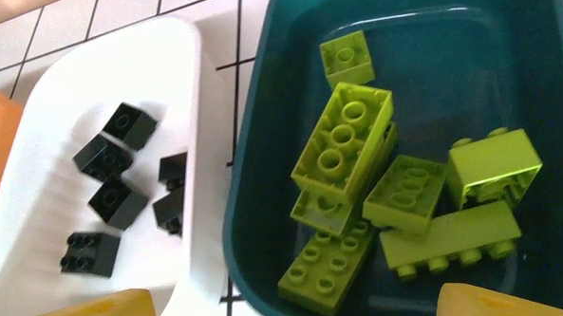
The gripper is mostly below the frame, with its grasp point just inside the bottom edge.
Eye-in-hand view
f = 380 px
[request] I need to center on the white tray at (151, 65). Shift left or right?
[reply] Left
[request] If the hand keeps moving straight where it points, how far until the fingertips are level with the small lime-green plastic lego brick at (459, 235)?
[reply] Approx. 8.2 cm
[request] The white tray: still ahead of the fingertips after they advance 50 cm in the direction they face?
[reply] Nope
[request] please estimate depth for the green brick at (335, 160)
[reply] Approx. 20.2 cm
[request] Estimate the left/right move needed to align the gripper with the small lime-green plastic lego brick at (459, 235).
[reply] Right by 8.3 cm
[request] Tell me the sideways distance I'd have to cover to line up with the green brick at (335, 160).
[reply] Right by 2.4 cm
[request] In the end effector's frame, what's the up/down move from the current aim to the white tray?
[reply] Up by 0.7 cm
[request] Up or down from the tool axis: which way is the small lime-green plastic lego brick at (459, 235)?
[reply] Down
